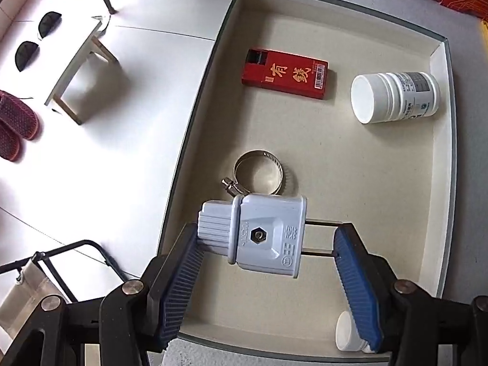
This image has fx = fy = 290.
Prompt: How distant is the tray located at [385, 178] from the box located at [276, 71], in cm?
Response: It's about 12.5 centimeters.

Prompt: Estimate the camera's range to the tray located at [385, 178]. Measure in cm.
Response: That's 22.7 centimeters.

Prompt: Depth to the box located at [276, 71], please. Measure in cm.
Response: Estimated at 23.0 centimeters.

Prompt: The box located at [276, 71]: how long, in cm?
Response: That's around 6.6 centimeters.

